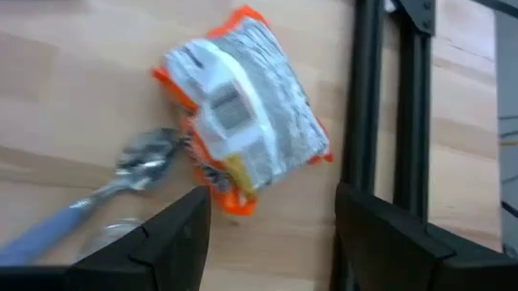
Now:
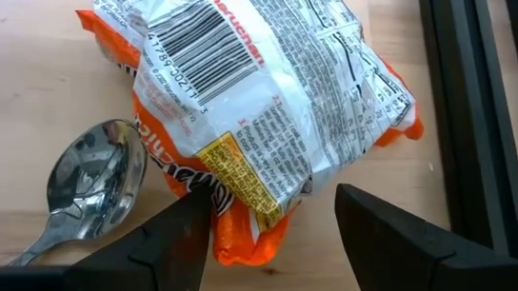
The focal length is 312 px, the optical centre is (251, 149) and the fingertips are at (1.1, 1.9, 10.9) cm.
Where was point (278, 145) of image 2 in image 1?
[258, 159]
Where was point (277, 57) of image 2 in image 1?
[263, 116]
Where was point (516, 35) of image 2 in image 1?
[395, 113]
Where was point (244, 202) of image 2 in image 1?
[238, 185]
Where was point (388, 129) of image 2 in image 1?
[313, 155]
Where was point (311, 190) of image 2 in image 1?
[270, 183]
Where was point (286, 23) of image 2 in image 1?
[269, 98]
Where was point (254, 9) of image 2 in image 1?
[254, 90]
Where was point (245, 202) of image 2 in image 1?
[239, 185]
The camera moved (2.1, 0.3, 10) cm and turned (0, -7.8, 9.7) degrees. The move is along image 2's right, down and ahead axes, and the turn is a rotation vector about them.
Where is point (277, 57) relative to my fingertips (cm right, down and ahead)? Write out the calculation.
In image 1: (263, 116)
Lens distortion: small
Corrected for the turn = (263, 116) rotated by (0, 7.8, -9.7) degrees = (300, 110)
Shift in y = 110 - 57 = 53 px
Pixels from centre = 110 - 149 = -39 px
Depth = (focal length * move down - pixels from centre * move ahead) / shift = (312 * 0.3 - (-39) * 10) / 53 = (93.6 - (-390)) / 53 = 483.6 / 53 = 9.1 cm
Right of the camera = (x - centre x) * depth / focal length = (277 - 251) * 9.1 / 312 = 0.8 cm
Down from the camera = (y - centre y) * depth / focal length = (57 - 149) * 9.1 / 312 = -2.7 cm
Offset = (right, down, depth) - fingertips = (0.8, -2.7, 9.1) - (1.1, 1.9, 10.9) = (-0.3, -4.6, -1.8) cm
Is that point where the fingertips would close? no
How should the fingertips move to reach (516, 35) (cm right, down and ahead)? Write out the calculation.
In image 1: (395, 113)
Lens distortion: small
Corrected for the turn = (395, 113) rotated by (0, 7.8, -9.7) degrees = (441, 81)
Shift in x = 441 - 516 = -75 px
Pixels from centre = 441 - 251 = 190 px
Depth = (focal length * move right - pixels from centre * move ahead) / shift = (312 * 2.1 - 190 * 10) / (-75) = (655.2 - 1900) / (-75) = -1244.8 / (-75) = 16.6 cm
Right of the camera: about 14.4 cm
Down from the camera: about -6.1 cm
Offset = (right, down, depth) - fingertips = (14.4, -6.1, 16.6) - (1.1, 1.9, 10.9) = (13.3, -8.0, 5.7) cm
Is that point where the fingertips would close? no
